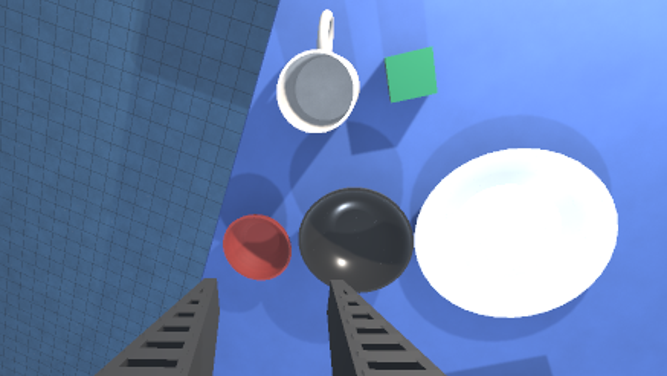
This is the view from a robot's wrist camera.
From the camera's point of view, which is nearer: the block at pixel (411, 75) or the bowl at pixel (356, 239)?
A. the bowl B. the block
B. the block
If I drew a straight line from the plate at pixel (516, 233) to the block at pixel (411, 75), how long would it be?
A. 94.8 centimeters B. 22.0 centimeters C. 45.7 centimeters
B. 22.0 centimeters
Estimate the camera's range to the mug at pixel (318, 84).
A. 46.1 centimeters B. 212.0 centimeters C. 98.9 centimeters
A. 46.1 centimeters
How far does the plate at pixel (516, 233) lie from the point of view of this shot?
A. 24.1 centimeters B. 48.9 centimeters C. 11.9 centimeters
B. 48.9 centimeters
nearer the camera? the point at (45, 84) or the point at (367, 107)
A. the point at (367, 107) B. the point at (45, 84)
A. the point at (367, 107)
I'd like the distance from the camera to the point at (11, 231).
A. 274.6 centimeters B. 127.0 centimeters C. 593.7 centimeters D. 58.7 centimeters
B. 127.0 centimeters
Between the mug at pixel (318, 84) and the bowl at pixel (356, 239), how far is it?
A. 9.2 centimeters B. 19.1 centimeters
B. 19.1 centimeters
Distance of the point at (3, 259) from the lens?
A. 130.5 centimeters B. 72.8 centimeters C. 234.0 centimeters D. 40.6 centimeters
A. 130.5 centimeters
